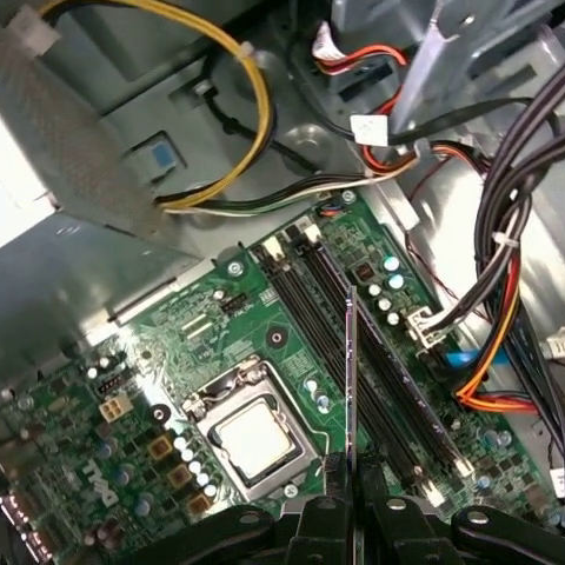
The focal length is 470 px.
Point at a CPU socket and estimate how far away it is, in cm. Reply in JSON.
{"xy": [253, 432], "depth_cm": 24.5}
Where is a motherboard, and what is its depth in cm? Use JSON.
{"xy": [206, 409], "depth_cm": 24.7}
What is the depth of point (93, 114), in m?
0.220
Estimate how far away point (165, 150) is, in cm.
26.3
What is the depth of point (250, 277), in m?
0.253
